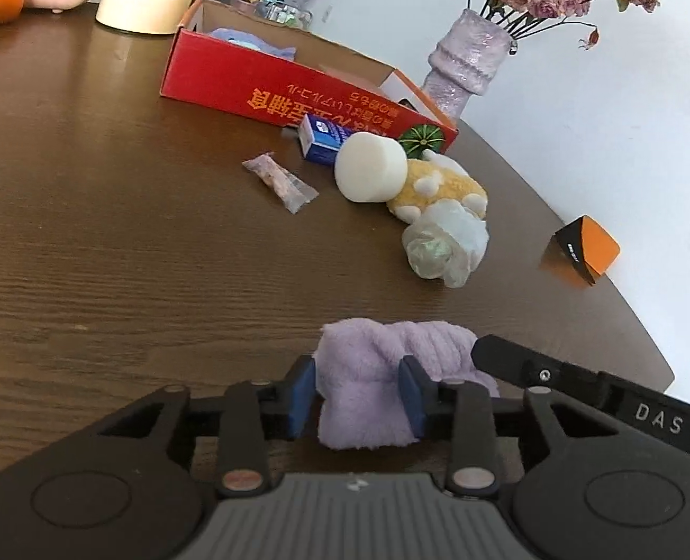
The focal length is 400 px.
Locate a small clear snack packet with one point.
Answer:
[280,181]

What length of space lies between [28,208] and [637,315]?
0.827 m

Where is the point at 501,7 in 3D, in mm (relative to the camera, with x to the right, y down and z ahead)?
(284, -499, 557)

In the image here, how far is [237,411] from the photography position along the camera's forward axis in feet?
0.269

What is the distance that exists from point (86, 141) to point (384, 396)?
0.262 metres

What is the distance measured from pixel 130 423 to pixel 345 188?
285 millimetres

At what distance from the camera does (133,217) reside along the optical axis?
0.687ft

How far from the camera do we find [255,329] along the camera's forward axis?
0.200 m

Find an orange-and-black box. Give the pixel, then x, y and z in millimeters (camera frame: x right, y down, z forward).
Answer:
(582, 252), at (385, -42, 560)

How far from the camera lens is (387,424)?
144 mm

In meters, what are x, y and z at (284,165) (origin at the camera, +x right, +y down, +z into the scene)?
(-0.053, -0.098, 0.328)

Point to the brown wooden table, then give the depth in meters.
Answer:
[98, 231], 0.189 meters

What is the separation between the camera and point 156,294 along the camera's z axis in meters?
0.183

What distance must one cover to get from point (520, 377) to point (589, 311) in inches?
15.40

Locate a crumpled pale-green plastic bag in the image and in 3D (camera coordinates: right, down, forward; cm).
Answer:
[442,247], at (7.0, -2.4, 28.1)

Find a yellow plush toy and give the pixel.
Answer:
(442, 186)

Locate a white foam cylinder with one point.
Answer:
[370,167]

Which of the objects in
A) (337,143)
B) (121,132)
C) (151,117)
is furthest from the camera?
(337,143)

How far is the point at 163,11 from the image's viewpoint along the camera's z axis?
1.330 feet

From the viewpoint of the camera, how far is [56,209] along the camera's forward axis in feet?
0.596

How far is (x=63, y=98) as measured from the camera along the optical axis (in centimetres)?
24.9

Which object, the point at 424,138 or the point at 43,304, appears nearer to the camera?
the point at 43,304

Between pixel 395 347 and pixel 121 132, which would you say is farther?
pixel 121 132
